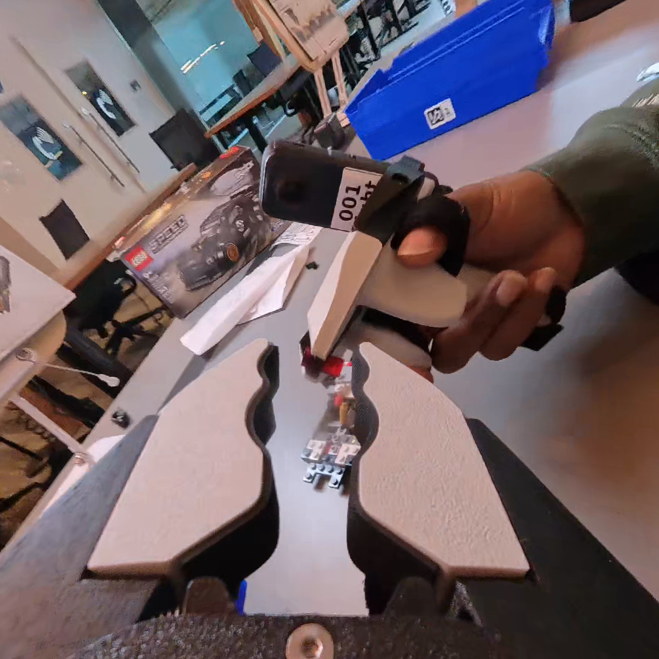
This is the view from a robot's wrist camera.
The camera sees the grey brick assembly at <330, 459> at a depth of 280 millimeters.
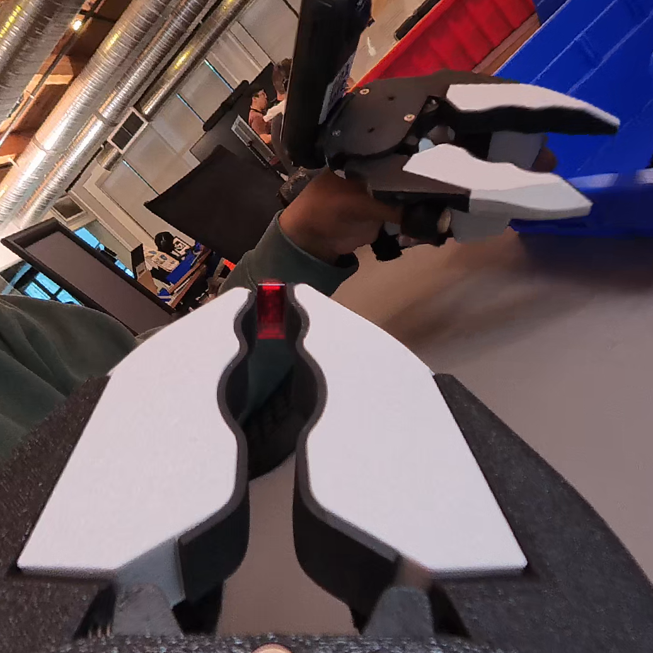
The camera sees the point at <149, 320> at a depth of 888 millimeters.
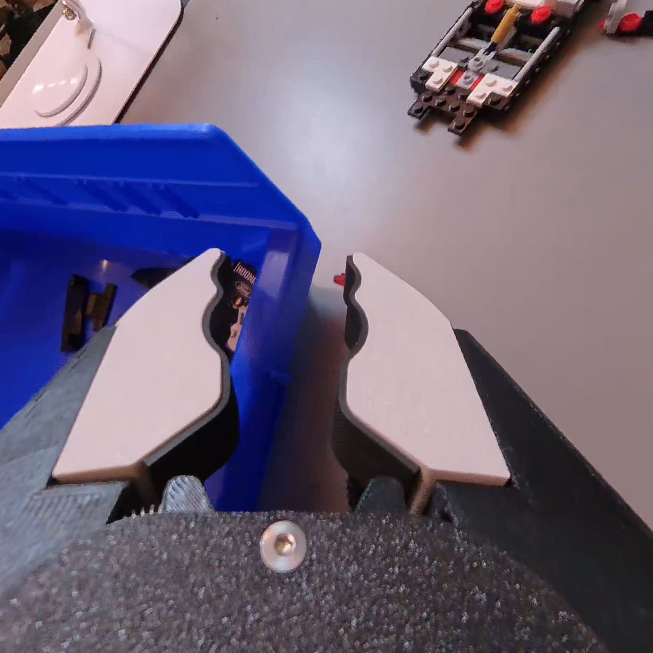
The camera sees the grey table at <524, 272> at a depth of 175 millimeters.
